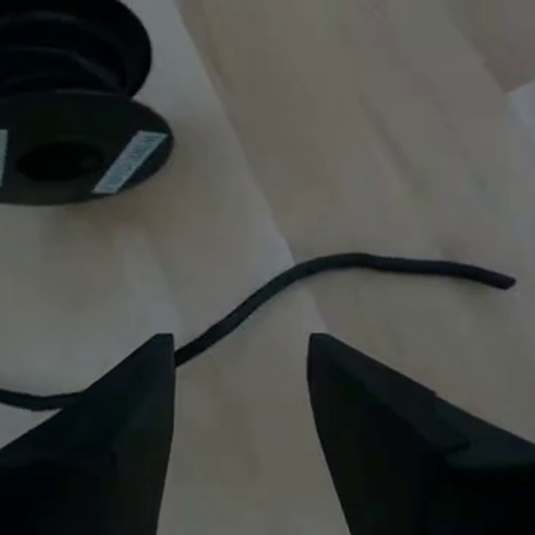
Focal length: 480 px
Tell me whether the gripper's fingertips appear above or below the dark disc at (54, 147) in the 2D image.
below
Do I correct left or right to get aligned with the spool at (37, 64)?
left
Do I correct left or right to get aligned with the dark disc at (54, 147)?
left
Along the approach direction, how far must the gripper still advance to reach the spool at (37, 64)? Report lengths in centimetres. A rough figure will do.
4 centimetres
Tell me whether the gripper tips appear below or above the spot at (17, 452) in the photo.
above
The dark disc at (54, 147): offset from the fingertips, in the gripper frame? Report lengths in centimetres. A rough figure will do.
5 centimetres to the left, then 4 centimetres up, then 4 centimetres forward
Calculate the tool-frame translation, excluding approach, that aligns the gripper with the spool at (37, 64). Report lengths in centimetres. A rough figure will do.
5 centimetres to the left, then 6 centimetres up
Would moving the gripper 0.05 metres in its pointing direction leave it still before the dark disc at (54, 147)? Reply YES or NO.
NO
